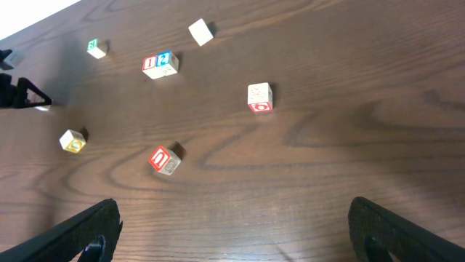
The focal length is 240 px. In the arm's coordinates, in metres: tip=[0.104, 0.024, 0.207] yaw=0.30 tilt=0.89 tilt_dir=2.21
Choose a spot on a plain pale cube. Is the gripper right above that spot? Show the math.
Plain pale cube: at (200, 33)
Spot straight below the gripper: (299, 224)
Error right in the picture ≈ -0.141 m
Error up in the picture ≈ 0.324 m
Picture right, in the arm's axes = (cos(yaw), sin(yaw)) = (cos(0.30), sin(0.30)) = (0.955, 0.296)
Picture up, in the arm's axes = (-sin(yaw), cos(yaw)) = (-0.296, 0.955)
Move = error right × picture right + error up × picture up = -0.141 × (0.955, 0.296) + 0.324 × (-0.296, 0.955) = (-0.231, 0.268) m
Goal = tip + move = (0.104, 0.024) + (-0.231, 0.268) = (-0.127, 0.292) m
Distance to move = √((-0.231)² + 0.268²) = 0.354 m
Lined up (within 0.02 m)? 0.354 ≥ 0.02, so no
